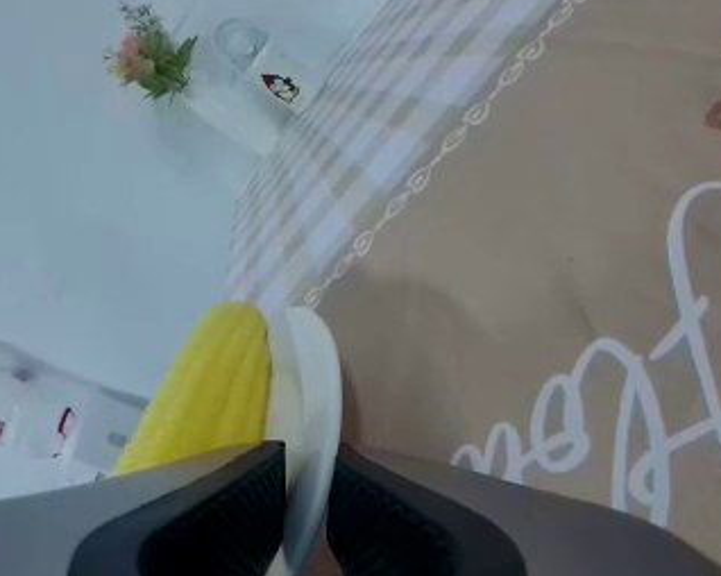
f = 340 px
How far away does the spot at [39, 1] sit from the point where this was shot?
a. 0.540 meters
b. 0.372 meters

b

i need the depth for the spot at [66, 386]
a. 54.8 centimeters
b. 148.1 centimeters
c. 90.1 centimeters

c

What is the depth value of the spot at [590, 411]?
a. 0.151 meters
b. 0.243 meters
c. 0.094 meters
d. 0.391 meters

c

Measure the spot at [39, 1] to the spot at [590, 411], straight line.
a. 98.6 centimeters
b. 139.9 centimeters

a

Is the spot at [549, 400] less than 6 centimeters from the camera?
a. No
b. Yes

a

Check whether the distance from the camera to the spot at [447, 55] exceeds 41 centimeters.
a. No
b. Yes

a

